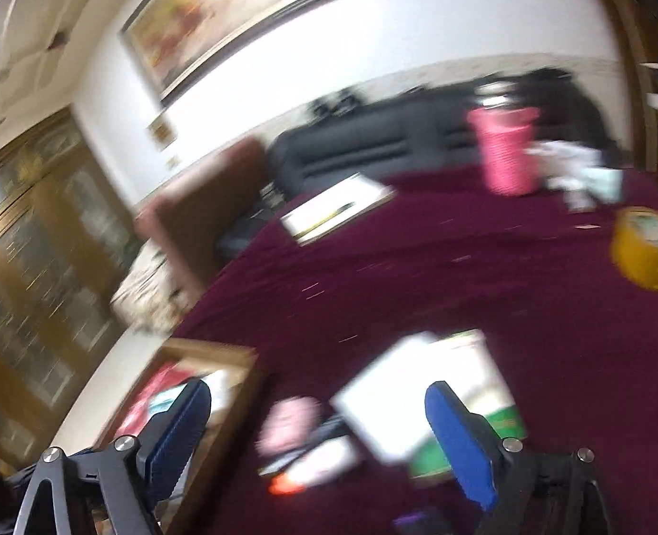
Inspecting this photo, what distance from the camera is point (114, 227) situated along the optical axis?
8.634ft

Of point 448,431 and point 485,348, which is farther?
point 485,348

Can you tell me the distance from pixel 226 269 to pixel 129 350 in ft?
7.835

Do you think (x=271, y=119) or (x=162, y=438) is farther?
(x=271, y=119)

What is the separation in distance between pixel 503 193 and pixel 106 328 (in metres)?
3.397

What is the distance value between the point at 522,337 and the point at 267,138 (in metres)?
1.967

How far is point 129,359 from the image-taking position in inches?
81.08

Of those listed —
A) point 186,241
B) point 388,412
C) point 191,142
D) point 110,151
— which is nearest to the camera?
point 388,412

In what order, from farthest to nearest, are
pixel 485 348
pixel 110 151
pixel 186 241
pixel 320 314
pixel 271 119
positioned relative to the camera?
1. pixel 110 151
2. pixel 271 119
3. pixel 186 241
4. pixel 320 314
5. pixel 485 348

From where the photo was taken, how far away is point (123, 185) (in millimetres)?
2679

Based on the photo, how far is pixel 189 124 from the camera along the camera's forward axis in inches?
76.91

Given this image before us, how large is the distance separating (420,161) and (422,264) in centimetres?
109.8

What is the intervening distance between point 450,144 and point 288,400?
4.355 feet

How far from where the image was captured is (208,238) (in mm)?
1456

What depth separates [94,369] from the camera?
2.175 meters

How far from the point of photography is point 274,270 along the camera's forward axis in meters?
0.505

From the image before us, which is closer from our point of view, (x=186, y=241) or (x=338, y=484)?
(x=338, y=484)

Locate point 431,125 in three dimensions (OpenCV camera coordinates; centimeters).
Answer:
(48.0, -67.5, 120.3)

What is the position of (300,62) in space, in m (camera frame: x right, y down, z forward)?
(-0.151, -1.236, 1.426)

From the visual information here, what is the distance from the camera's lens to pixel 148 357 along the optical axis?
1.951 m

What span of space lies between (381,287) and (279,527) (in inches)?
11.46

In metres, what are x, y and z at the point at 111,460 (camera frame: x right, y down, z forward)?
(-0.061, 0.052, 0.050)

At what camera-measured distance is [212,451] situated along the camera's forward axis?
0.735 ft
